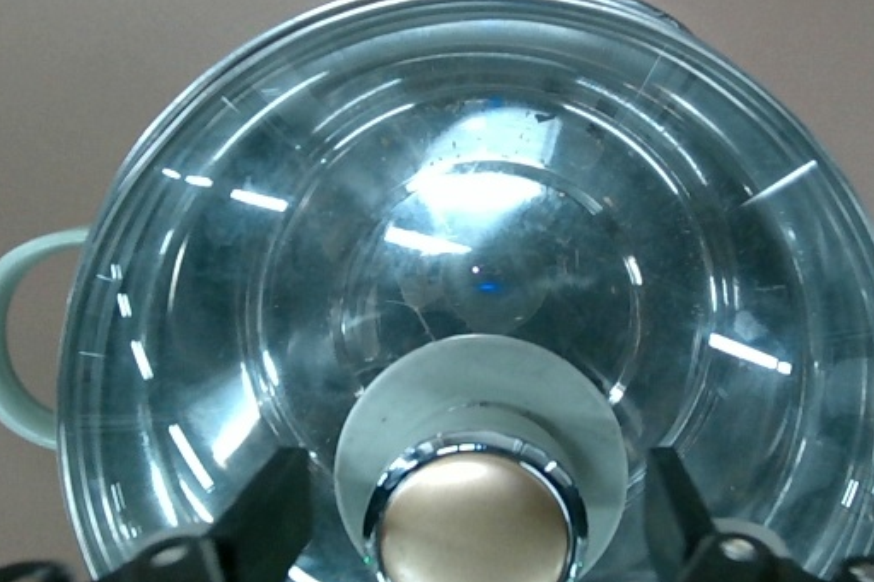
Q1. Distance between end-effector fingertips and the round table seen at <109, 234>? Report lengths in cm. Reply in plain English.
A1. This photo doesn't show any round table.

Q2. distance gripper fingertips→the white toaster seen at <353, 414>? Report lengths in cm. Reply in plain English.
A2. I can't find the white toaster in this picture.

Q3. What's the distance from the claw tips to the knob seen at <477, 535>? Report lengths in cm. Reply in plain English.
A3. It measures 3.4 cm.

